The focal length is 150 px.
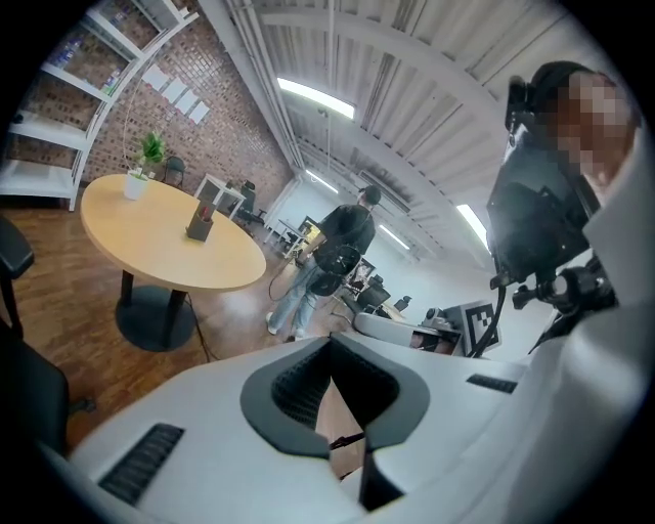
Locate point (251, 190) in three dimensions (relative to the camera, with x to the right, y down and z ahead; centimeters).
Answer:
(-163.4, -152.5, 297.3)

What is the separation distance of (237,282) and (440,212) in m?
2.798

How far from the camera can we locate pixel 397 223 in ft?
12.912

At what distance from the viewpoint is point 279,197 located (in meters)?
4.704

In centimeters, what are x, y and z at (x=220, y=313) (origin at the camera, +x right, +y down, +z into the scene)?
(-88.0, 43.5, 109.5)

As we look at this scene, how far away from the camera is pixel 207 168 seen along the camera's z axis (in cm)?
198.1

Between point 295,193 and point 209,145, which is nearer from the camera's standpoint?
point 209,145

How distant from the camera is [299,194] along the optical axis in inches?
183.18

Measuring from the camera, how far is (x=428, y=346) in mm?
159

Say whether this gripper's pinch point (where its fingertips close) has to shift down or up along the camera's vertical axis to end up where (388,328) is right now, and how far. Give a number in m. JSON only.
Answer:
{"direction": "down", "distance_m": 0.028}

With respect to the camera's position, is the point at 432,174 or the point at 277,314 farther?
the point at 432,174

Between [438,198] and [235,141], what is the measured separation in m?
3.572

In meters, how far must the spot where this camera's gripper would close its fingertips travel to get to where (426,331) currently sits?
0.131

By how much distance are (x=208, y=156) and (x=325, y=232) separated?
2.503 meters

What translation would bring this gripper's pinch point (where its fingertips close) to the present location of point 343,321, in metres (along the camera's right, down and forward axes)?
(0.293, 1.058, 2.592)

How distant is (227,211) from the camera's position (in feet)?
10.176

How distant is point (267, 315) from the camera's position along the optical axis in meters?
1.464

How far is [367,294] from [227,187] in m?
3.053

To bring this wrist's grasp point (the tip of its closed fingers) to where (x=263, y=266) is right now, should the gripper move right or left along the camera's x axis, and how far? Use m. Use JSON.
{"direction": "left", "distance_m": 0.343}

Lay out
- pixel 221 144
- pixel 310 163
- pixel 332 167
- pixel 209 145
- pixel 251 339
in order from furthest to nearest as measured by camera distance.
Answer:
1. pixel 310 163
2. pixel 332 167
3. pixel 221 144
4. pixel 209 145
5. pixel 251 339

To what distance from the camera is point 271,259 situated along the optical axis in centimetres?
304.3

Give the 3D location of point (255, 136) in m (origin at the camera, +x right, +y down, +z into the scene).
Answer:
(-1.420, -2.482, 2.406)

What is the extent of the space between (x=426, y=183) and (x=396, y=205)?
2.684 ft

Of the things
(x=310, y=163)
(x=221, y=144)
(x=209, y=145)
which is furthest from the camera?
(x=310, y=163)

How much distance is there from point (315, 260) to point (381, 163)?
1.958 metres

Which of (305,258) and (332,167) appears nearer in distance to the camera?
(305,258)

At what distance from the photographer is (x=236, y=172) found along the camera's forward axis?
2.689 metres
